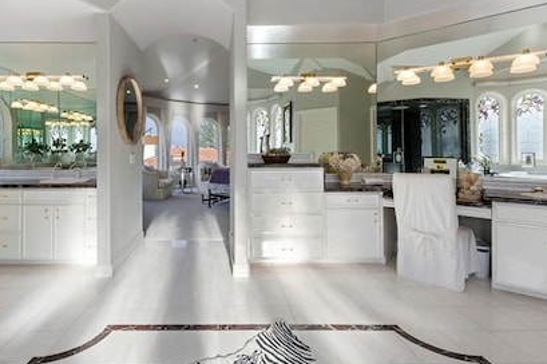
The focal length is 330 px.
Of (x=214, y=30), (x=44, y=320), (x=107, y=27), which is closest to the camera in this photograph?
(x=44, y=320)

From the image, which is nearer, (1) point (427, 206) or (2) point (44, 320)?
(2) point (44, 320)

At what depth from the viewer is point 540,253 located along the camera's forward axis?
10.8 ft

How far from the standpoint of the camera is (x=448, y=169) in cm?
382

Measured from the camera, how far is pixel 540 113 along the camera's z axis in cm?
393

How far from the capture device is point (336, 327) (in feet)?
8.62

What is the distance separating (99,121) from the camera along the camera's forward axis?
3137 millimetres

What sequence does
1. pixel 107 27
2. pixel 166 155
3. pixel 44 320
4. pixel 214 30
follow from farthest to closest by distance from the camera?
pixel 166 155, pixel 214 30, pixel 107 27, pixel 44 320

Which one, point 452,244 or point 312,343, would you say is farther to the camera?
point 452,244

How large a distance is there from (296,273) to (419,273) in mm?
1168

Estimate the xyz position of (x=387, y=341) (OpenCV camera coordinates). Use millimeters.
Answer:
(718, 1044, 2493)

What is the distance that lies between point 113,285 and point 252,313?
1.38 m

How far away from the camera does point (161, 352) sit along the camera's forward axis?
2134mm

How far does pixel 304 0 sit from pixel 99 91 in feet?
8.17

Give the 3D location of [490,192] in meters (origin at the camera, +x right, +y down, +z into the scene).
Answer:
(2.21, 0.07, 3.93)

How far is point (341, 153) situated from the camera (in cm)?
441

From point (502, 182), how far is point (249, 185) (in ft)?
9.01

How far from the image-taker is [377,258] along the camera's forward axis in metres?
4.00

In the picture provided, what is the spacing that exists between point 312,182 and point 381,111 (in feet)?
4.74

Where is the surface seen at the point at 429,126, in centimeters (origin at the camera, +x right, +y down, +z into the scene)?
(182, -70, 430)

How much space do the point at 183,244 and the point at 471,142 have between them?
371 cm

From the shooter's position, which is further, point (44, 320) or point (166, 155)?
point (166, 155)

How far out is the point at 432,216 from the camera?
3446mm
